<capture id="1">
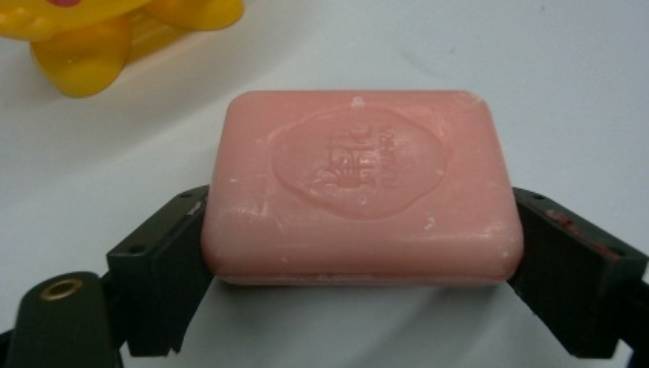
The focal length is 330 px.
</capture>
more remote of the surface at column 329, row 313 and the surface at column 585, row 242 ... the surface at column 329, row 313
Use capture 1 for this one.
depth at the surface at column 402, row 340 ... 3.6 in
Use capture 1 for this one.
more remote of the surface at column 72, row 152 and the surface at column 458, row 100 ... the surface at column 72, row 152
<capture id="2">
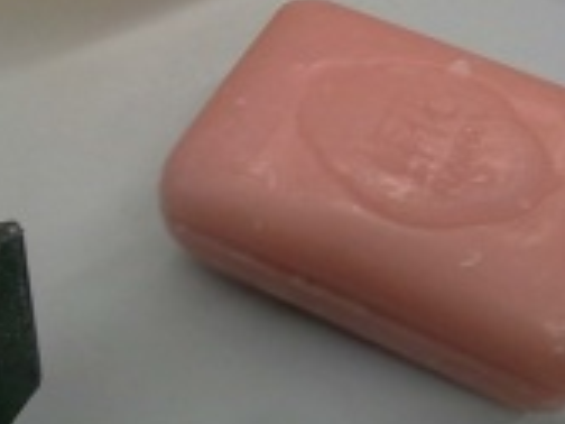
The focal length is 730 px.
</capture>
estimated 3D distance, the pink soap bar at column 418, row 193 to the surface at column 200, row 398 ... 2.1 in
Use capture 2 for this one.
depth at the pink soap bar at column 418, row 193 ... 4.5 in
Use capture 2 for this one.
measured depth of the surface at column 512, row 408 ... 4.9 in
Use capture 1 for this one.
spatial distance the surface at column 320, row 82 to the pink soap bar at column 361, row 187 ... 2.8 in
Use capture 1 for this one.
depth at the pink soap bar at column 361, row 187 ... 3.0 in
